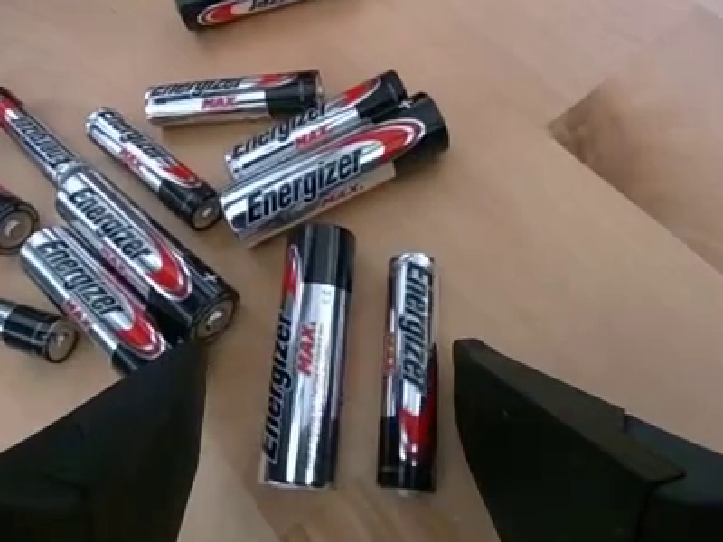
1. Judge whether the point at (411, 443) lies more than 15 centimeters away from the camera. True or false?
False.
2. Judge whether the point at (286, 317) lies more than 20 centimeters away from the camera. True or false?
False.
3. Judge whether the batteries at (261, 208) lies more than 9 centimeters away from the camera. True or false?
True.
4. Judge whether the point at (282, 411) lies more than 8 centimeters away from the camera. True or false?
True.
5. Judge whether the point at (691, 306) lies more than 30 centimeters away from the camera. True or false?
False.
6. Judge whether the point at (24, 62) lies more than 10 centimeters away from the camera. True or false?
True.
